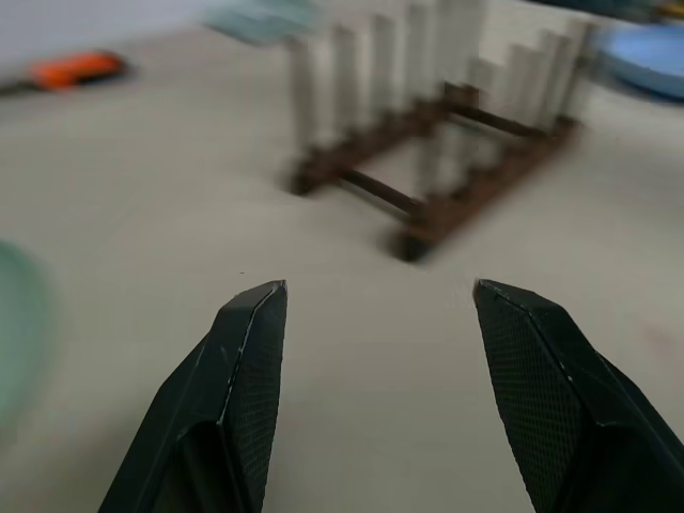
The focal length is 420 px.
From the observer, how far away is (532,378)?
0.244 feet

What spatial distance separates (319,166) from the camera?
0.283m

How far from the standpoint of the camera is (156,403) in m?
0.064

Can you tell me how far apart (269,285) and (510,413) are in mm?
57

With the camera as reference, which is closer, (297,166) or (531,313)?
(531,313)

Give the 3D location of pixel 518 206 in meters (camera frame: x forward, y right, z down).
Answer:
(0.279, 0.117, -0.035)

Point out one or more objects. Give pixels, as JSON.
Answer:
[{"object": "rack", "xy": [437, 182]}]

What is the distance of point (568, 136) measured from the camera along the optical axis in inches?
12.79

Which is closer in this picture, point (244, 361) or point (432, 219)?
point (244, 361)

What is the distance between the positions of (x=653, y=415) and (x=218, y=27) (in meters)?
0.677

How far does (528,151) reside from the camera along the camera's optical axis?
0.295 m

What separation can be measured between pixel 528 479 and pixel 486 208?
0.214 metres

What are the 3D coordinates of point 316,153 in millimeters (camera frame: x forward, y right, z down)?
(293, -18, -74)

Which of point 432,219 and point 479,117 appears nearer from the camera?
point 432,219

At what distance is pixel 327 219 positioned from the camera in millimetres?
266

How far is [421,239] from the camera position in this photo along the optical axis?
227mm

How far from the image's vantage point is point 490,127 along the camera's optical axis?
357 mm
